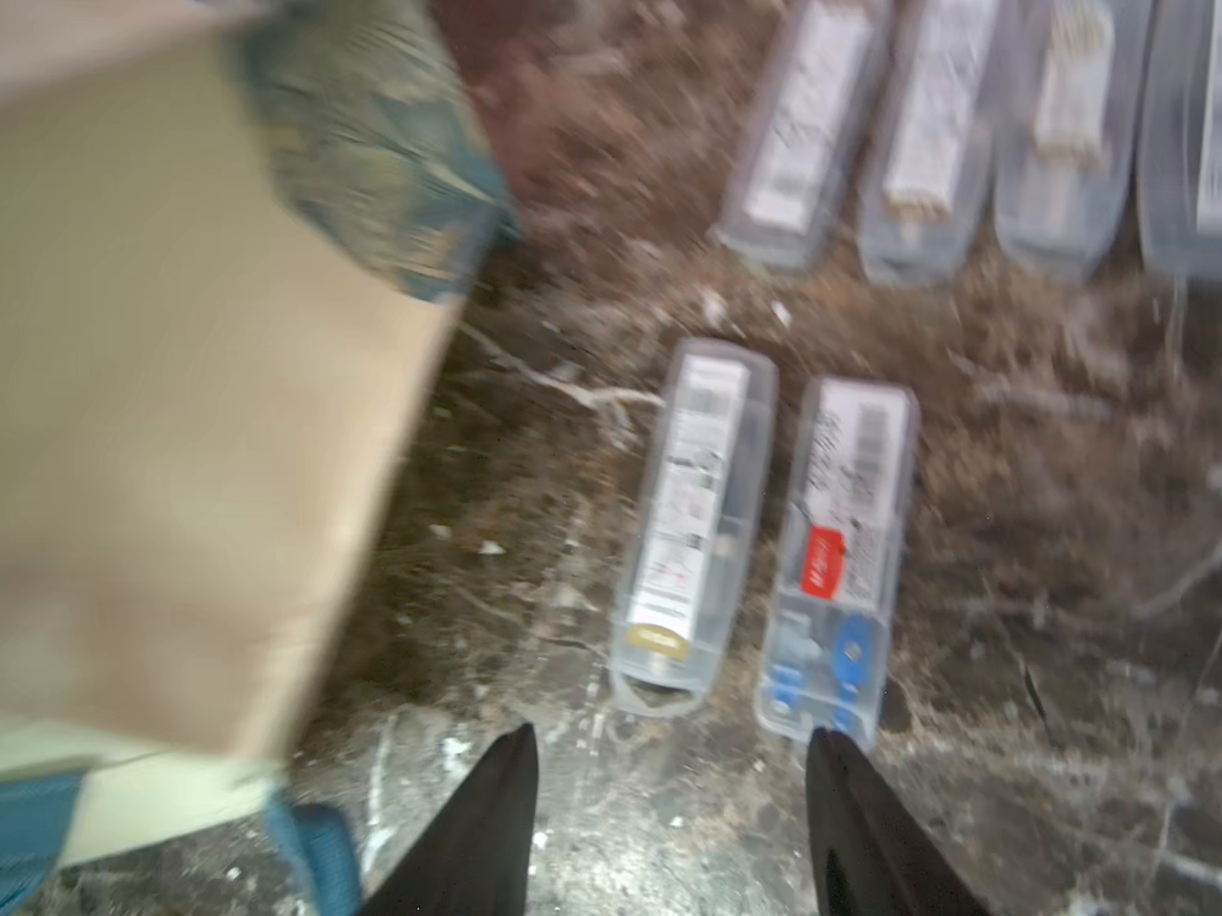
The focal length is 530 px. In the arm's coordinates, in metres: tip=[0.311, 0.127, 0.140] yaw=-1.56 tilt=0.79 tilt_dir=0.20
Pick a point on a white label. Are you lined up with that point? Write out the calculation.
White label: pixel (796, 152)
Going straight down, the gripper lands at: (727, 695)
Gap right in the picture: about 0.040 m
Gap up in the picture: about 0.209 m
Picture right, in the arm's axes = (cos(yaw), sin(yaw)) = (cos(-1.56), sin(-1.56)) = (0.011, -1.000)
Picture up, in the arm's axes = (-sin(yaw), cos(yaw)) = (1.000, 0.011)
Move = gap right * picture right + gap up * picture up = 0.040 * (0.011, -1.000) + 0.209 * (1.000, 0.011) = (0.209, -0.038) m
Goal = tip + move = (0.311, 0.127) + (0.209, -0.038) = (0.520, 0.089) m
Distance to move = sqrt(0.209^2 + (-0.038)^2) = 0.212 m
Lined up (within 0.02 m)? 0.212 >= 0.02, so no
